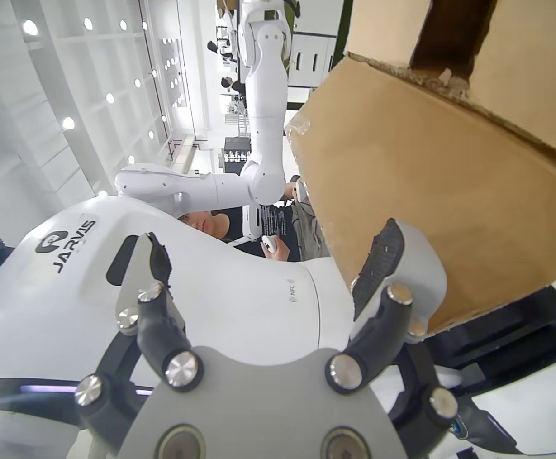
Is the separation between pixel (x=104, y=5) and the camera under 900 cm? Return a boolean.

true

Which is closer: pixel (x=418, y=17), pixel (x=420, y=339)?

pixel (x=420, y=339)

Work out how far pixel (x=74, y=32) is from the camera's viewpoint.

318.2 cm

